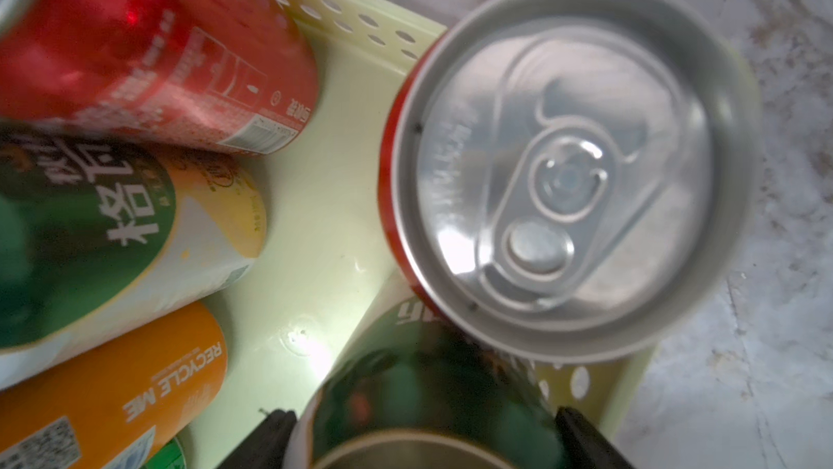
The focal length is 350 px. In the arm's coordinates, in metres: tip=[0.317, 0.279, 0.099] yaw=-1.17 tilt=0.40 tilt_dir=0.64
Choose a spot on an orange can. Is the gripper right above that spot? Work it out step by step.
Orange can: pixel (41, 446)
Where the gripper would land: (443, 323)
Error right in the image ≈ -0.106 m
Error up in the image ≈ -0.006 m
Image right, in the arm's axes = (cos(yaw), sin(yaw)) = (cos(-1.17), sin(-1.17)) = (0.390, -0.921)
Image up, in the arm's axes = (-sin(yaw), cos(yaw)) = (0.921, 0.390)
Move = error right · image right + error up · image up = -0.106 · (0.390, -0.921) + (-0.006) · (0.921, 0.390) = (-0.047, 0.095) m
Goal = tip + move = (0.317, 0.279) + (-0.047, 0.095) = (0.270, 0.374) m
Length of the move = √((-0.047)² + 0.095²) = 0.106 m
Lined up (within 0.02 m)? 0.106 ≥ 0.02, so no
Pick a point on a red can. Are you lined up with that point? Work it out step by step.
Red can: pixel (130, 37)
Where the gripper would land: (443, 323)
Error right in the image ≈ -0.058 m
Error up in the image ≈ 0.088 m
Image right, in the arm's axes = (cos(yaw), sin(yaw)) = (cos(-1.17), sin(-1.17)) = (0.390, -0.921)
Image up, in the arm's axes = (-sin(yaw), cos(yaw)) = (0.921, 0.390)
Move = error right · image right + error up · image up = -0.058 · (0.390, -0.921) + 0.088 · (0.921, 0.390) = (0.058, 0.088) m
Goal = tip + move = (0.317, 0.279) + (0.058, 0.088) = (0.375, 0.367) m
Length of the move = √(0.058² + 0.088²) = 0.105 m
Lined up (within 0.02 m)? 0.105 ≥ 0.02, so no
